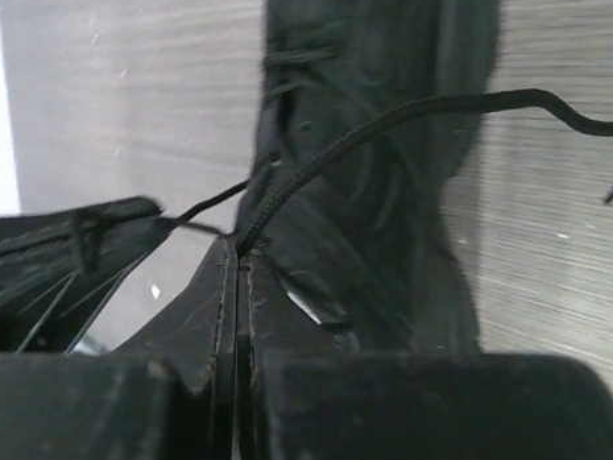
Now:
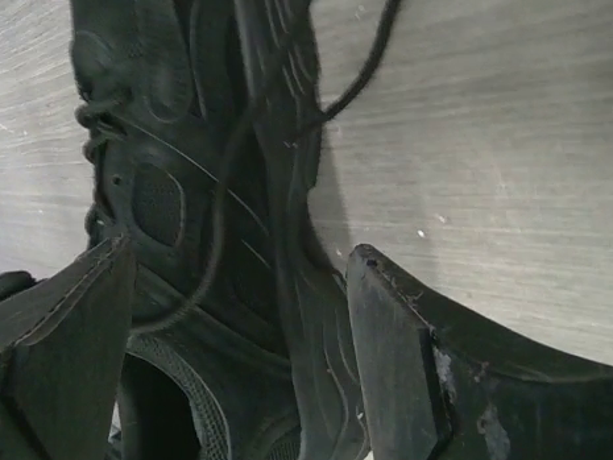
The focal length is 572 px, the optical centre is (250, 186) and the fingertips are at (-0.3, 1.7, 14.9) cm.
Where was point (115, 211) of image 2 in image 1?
[298, 155]
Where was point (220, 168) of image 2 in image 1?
[407, 139]
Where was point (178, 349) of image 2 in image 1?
[336, 293]
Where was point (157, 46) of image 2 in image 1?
[377, 12]
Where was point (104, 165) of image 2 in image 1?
[292, 111]
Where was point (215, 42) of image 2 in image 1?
[424, 21]
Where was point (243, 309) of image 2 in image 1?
[393, 270]
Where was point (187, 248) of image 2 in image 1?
[362, 204]
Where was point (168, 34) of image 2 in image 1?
[388, 3]
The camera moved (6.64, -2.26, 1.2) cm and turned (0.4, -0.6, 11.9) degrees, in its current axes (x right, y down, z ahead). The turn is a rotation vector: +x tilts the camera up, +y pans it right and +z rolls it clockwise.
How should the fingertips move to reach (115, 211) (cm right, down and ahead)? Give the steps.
In image 1: (298, 155)
Lens distortion: small
Corrected for the turn = (298, 155) rotated by (-0.4, 0.6, -11.9) degrees = (297, 149)
Parallax in x = 297 - 115 = 182 px
Pixels from centre = 297 - 250 = 47 px
Depth = (focal length * move right - pixels from centre * move ahead) / parallax = (572 * 6.64 - 47 * 1.2) / 182 = (3798.08 - 56.4) / 182 = 3741.68 / 182 = 20.6 cm
Right of the camera = (x - centre x) * depth / focal length = (115 - 250) * 20.6 / 572 = -4.9 cm
Down from the camera = (y - centre y) * depth / focal length = (211 - 186) * 20.6 / 572 = 0.9 cm
Offset = (right, down, depth) - fingertips = (-4.9, 0.9, 20.6) - (-0.3, 1.7, 14.9) = (-4.6, -0.8, 5.7) cm
Between the fingers? no
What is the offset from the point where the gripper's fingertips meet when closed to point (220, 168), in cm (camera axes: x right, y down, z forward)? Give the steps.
In image 1: (407, 139)
Lens distortion: small
Corrected for the turn = (407, 139) rotated by (-0.4, 0.6, -11.9) degrees = (401, 111)
Parallax in x = 401 - 220 = 181 px
Pixels from centre = 401 - 250 = 151 px
Depth = (focal length * move right - pixels from centre * move ahead) / parallax = (572 * 6.64 - 151 * 1.2) / 181 = (3798.08 - 181.2) / 181 = 3616.88 / 181 = 20.0 cm
Right of the camera = (x - centre x) * depth / focal length = (220 - 250) * 20.0 / 572 = -1.0 cm
Down from the camera = (y - centre y) * depth / focal length = (168 - 186) * 20.0 / 572 = -0.6 cm
Offset = (right, down, depth) - fingertips = (-1.0, -0.6, 20.0) - (-0.3, 1.7, 14.9) = (-0.7, -2.3, 5.1) cm
Between the fingers? no
